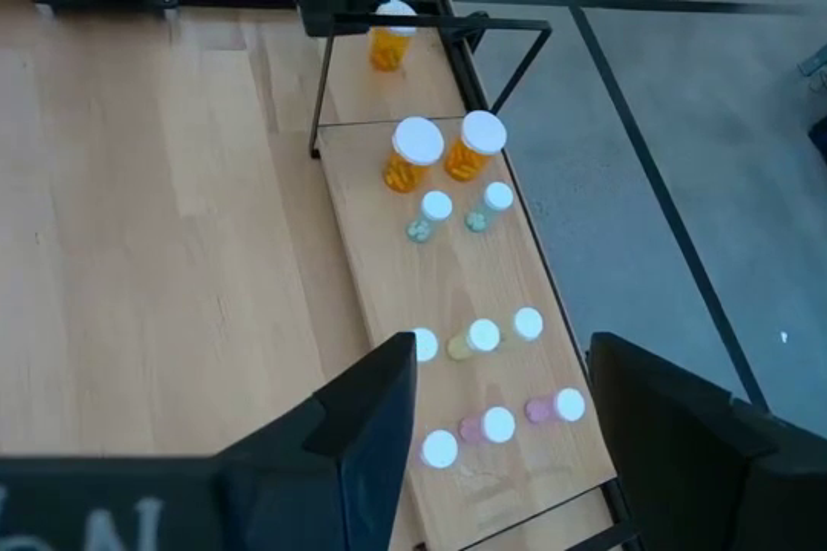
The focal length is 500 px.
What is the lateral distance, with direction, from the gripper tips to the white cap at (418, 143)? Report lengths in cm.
3.6 cm to the left.
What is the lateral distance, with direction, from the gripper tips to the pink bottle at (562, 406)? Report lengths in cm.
8.4 cm to the right.
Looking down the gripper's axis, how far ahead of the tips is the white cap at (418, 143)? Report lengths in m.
0.353 m.
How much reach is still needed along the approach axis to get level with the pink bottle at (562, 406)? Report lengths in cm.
24.3 cm.
